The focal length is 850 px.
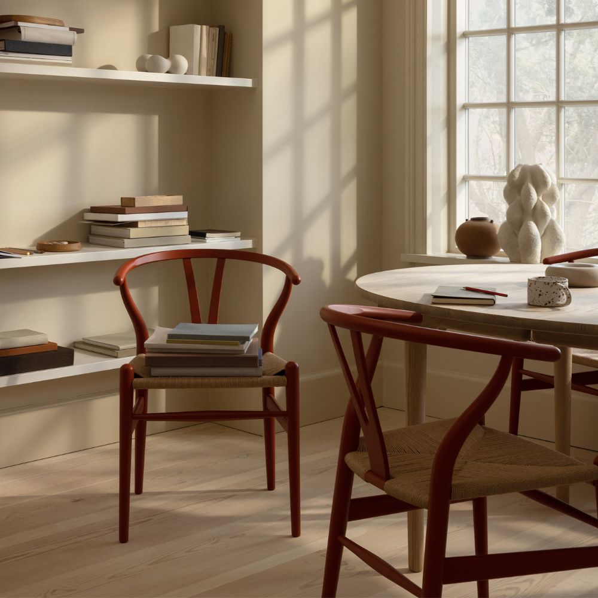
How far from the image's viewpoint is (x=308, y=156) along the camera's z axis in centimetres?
362

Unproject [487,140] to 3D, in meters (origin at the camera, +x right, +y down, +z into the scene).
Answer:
(0.83, -0.70, 3.78)

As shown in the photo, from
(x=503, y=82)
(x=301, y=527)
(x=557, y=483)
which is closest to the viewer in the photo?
(x=557, y=483)

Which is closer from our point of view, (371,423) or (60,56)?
(371,423)

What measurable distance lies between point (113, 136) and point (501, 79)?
1.67 metres

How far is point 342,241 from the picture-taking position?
381cm

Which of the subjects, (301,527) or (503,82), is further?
(503,82)

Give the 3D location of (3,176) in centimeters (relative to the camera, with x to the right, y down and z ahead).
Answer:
(-107, -44, 309)

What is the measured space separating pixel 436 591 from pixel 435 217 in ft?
8.37

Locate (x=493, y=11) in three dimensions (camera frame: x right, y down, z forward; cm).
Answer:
(84, -124, 368)

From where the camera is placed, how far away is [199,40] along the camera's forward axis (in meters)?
3.40

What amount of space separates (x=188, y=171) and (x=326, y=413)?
4.02 ft

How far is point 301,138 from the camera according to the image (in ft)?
11.7

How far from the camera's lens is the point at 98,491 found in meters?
2.92

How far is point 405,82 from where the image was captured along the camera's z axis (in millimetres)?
3797

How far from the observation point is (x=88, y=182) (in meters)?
3.33

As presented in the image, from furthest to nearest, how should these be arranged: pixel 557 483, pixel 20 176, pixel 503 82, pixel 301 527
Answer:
pixel 503 82
pixel 20 176
pixel 301 527
pixel 557 483

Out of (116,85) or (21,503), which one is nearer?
(21,503)

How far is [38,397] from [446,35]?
2331 millimetres

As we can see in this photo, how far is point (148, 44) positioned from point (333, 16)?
81 cm

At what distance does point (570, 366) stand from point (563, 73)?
1471 millimetres

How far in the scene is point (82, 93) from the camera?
3.27m

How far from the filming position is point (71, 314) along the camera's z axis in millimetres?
3334
